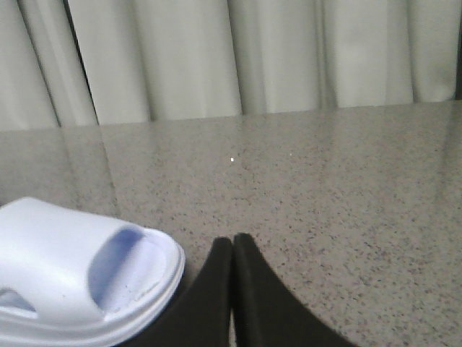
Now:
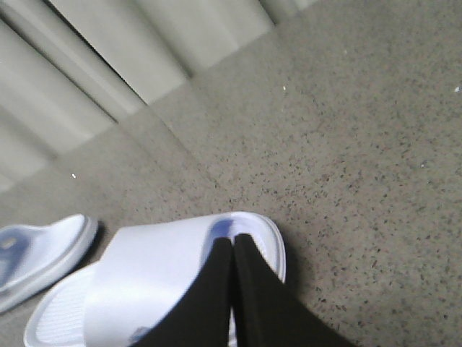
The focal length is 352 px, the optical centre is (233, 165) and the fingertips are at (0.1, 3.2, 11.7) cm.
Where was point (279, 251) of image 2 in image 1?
[174, 278]
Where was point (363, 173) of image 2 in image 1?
[271, 242]
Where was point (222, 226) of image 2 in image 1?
[129, 238]
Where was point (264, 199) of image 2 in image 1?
[178, 235]
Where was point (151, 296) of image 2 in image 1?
[31, 264]
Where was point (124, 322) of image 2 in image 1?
out of view
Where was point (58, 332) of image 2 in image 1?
out of view
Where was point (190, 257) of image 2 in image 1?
[85, 248]
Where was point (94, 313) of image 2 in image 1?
out of view
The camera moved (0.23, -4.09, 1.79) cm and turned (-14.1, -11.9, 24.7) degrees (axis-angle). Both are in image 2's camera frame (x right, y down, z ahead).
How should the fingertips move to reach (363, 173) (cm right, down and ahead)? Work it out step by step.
In image 1: (271, 242)
Lens distortion: small
With the camera's turn undone = (271, 242) rotated by (14.1, 11.9, -24.7) degrees = (356, 119)
Disparity in y = 119 - 173 = -54 px
Pixels from centre = 119 - 165 = -46 px
Depth = (focal length * move down - pixels from centre * move ahead) / disparity = (352 * (-4.09) - (-46) * 1.79) / (-54) = (-1439.68 - (-82.34)) / (-54) = -1357.34 / (-54) = 25.1 cm
Right of the camera = (x - centre x) * depth / focal length = (363 - 233) * 25.1 / 352 = 9.3 cm
Down from the camera = (y - centre y) * depth / focal length = (173 - 165) * 25.1 / 352 = 0.6 cm
From the fingertips = (right, down, depth) - fingertips = (9.3, 0.6, 25.1) - (0.1, 3.2, 11.7) = (9.2, -2.6, 13.4) cm
Would closing now pinch that exact spot? no
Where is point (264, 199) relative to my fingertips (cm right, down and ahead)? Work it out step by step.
In image 1: (178, 235)
Lens distortion: small
With the camera's turn undone = (178, 235) rotated by (14.1, 11.9, -24.7) degrees = (265, 150)
Disparity in y = 150 - 199 = -49 px
Pixels from centre = 150 - 165 = -15 px
Depth = (focal length * move down - pixels from centre * move ahead) / disparity = (352 * (-4.09) - (-15) * 1.79) / (-49) = (-1439.68 - (-26.85)) / (-49) = -1412.83 / (-49) = 28.8 cm
Right of the camera = (x - centre x) * depth / focal length = (264 - 233) * 28.8 / 352 = 2.5 cm
Down from the camera = (y - centre y) * depth / focal length = (199 - 165) * 28.8 / 352 = 2.8 cm
From the fingertips = (right, down, depth) - fingertips = (2.5, 2.8, 28.8) - (0.1, 3.2, 11.7) = (2.4, -0.4, 17.1) cm
Would closing now pinch that exact spot? no
